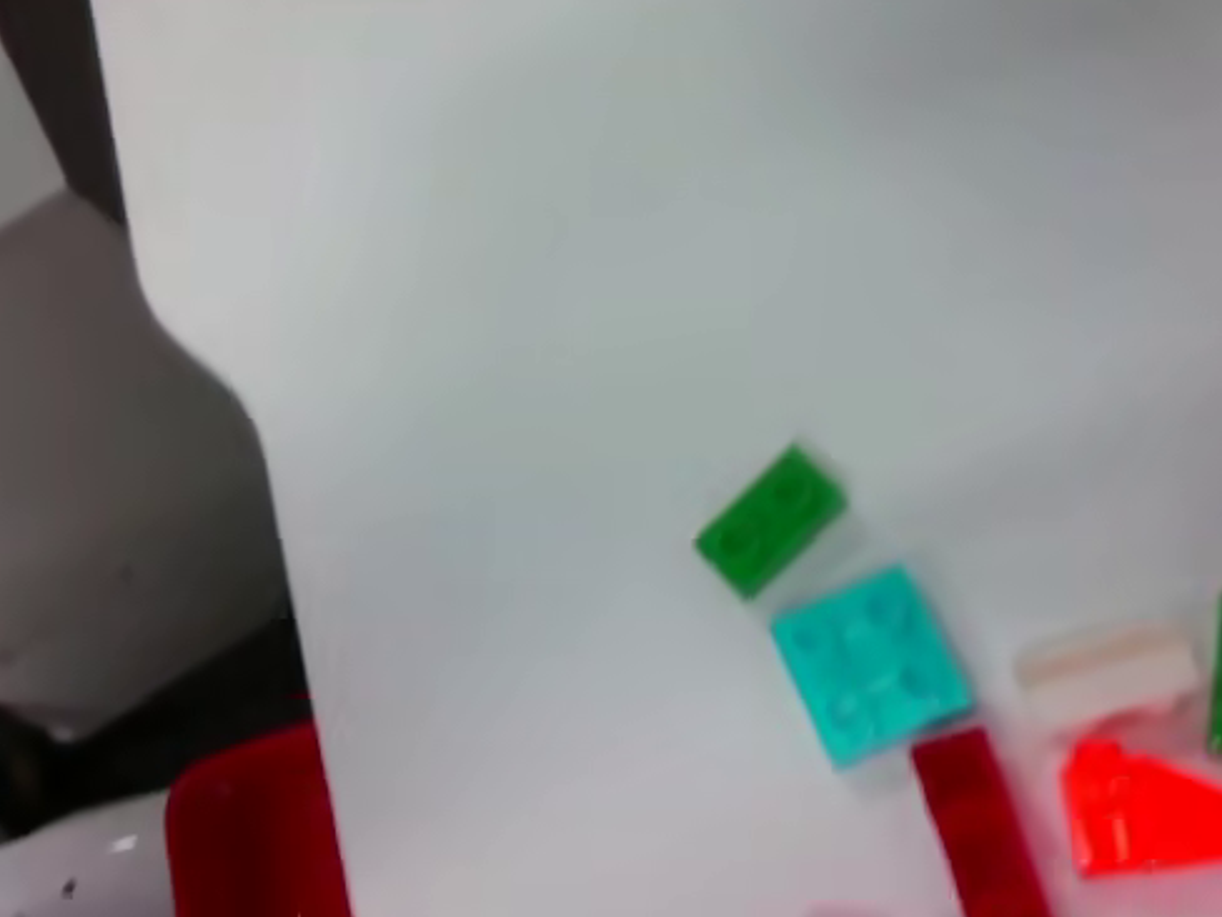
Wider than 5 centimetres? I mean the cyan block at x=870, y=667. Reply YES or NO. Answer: NO.
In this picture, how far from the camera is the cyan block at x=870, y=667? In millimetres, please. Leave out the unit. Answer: 308
